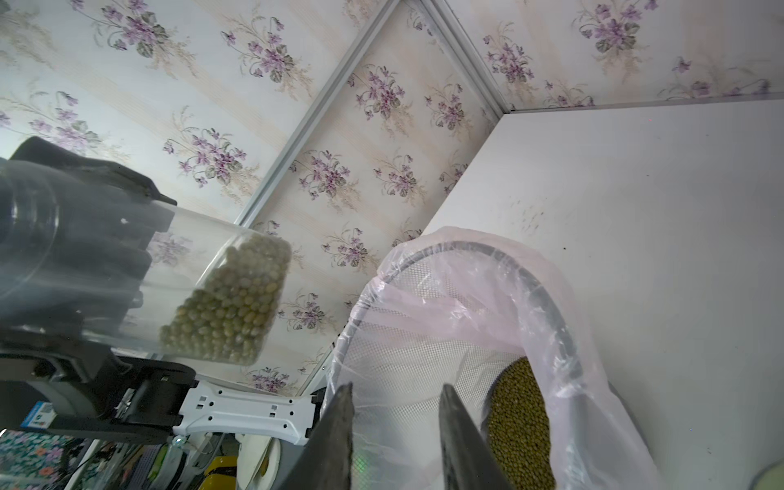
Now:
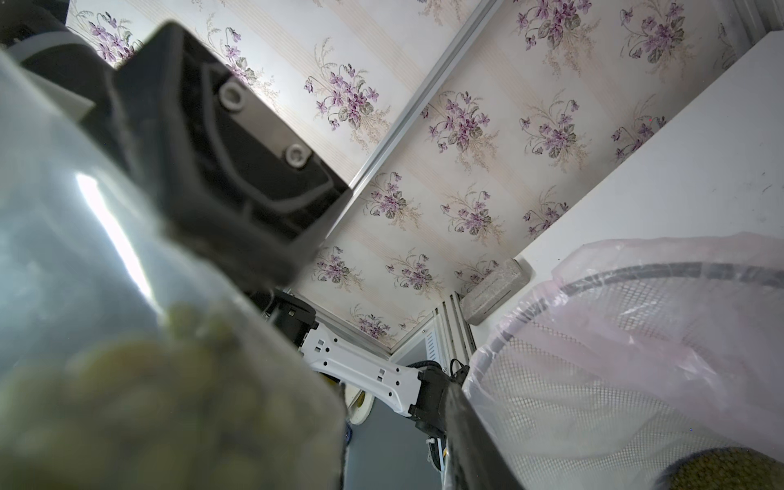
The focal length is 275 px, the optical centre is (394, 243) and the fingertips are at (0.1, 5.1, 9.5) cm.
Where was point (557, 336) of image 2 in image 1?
[389, 313]
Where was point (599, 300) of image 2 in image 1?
[401, 281]
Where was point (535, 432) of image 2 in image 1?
[392, 389]
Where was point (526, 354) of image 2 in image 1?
[374, 332]
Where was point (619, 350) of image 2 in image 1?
[424, 312]
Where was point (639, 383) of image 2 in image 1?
[440, 330]
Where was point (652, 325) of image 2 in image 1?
[434, 290]
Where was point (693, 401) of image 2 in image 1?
[468, 330]
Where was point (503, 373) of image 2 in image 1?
[359, 350]
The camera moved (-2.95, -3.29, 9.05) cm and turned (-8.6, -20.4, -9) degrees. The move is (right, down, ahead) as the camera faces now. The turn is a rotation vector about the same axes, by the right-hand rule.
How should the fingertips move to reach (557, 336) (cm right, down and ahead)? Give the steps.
In image 1: (389, 313)
Lens distortion: small
Without the rotation = (389, 313) rotated by (8.6, 20.4, 9) degrees = (481, 279)
Disparity in x = 481 − 557 = -76 px
Pixels from centre = 481 − 394 = 87 px
Depth = (focal length × move right − pixels from centre × move ahead) ÷ disparity = (275 × (-2.95) − 87 × 9.05) ÷ (-76) = (-811.25 − 787.35) ÷ (-76) = -1598.6 ÷ (-76) = 21.0 cm
Right of the camera ≈ 12.4 cm
Down from the camera ≈ 6.7 cm
From the fingertips = (right, down, depth) − fingertips = (12.4, 6.7, 21.0) − (0.1, 5.1, 9.5) = (12.3, 1.6, 11.5) cm
Would the fingertips close on that exact spot? no
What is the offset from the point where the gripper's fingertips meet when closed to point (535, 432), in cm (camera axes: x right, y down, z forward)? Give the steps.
In image 1: (392, 389)
Lens distortion: small
Without the rotation = (392, 389) rotated by (8.6, 20.4, 9) degrees = (470, 350)
Disparity in y = 350 − 432 = -82 px
Pixels from centre = 350 − 243 = 107 px
Depth = (focal length × move down − pixels from centre × move ahead) ÷ disparity = (275 × (-3.29) − 107 × 9.05) ÷ (-82) = (-904.75 − 968.35) ÷ (-82) = -1873.1 ÷ (-82) = 22.8 cm
Right of the camera ≈ 11.7 cm
Down from the camera ≈ 14.7 cm
From the fingertips = (right, down, depth) − fingertips = (11.7, 14.7, 22.8) − (0.1, 5.1, 9.5) = (11.6, 9.6, 13.3) cm
Would the fingertips close on that exact spot? no
